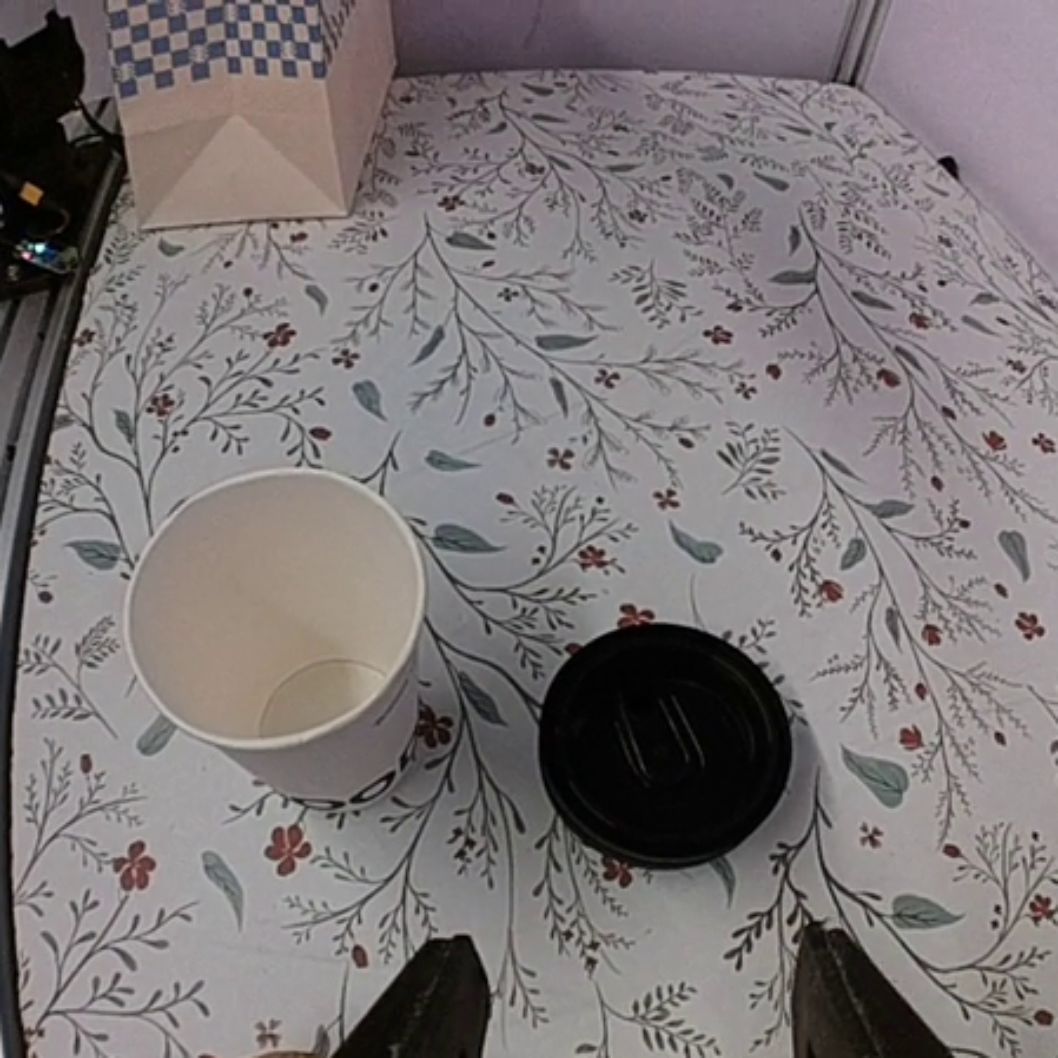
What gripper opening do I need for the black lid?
8.9 centimetres.

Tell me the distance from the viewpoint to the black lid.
29.2 centimetres.

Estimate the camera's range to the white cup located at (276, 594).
26.0 centimetres.

